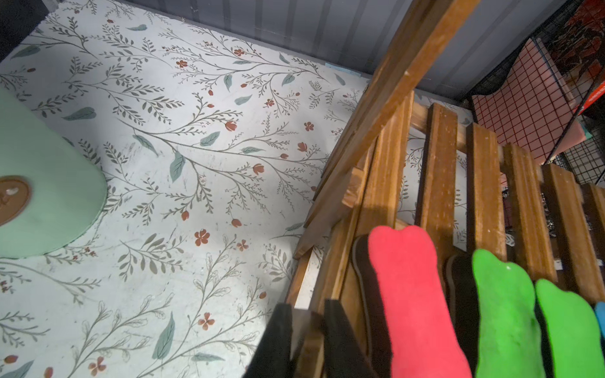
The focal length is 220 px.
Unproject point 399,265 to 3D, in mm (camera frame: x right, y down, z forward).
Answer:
(43, 32, 97)

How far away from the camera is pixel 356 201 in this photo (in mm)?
121

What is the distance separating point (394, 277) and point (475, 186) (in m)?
0.108

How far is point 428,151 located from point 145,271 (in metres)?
0.278

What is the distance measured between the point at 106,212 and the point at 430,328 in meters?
0.300

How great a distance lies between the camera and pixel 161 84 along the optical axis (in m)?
0.311

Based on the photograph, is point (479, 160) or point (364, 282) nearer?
point (364, 282)

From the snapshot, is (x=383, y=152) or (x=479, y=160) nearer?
(x=383, y=152)

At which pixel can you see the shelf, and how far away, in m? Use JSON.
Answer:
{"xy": [438, 169], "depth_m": 0.153}

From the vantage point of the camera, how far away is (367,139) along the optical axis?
10.8cm

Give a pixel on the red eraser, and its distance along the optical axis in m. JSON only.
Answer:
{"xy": [408, 297], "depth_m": 0.091}

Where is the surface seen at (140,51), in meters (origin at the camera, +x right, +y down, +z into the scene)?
(-0.240, -0.192, 0.326)

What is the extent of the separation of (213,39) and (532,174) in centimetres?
44.8

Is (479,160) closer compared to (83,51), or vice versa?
(479,160)

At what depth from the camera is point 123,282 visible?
0.213m

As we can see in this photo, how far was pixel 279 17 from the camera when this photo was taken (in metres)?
0.391

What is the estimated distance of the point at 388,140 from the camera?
14.5cm

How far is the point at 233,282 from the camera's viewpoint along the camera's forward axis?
0.768 ft

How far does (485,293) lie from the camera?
11.4 centimetres
